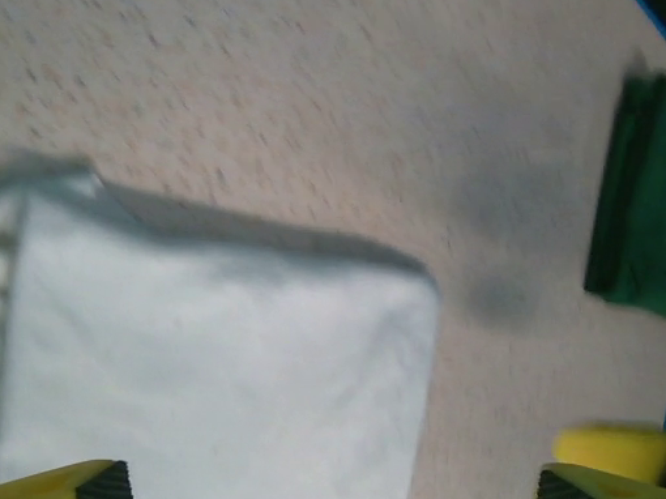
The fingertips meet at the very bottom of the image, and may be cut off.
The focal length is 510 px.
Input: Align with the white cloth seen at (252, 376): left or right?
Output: Left
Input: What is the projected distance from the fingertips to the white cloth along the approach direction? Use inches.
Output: About 5.2 in
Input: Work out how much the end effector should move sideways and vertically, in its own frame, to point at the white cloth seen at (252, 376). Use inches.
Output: 1.4 in left and 2.7 in down
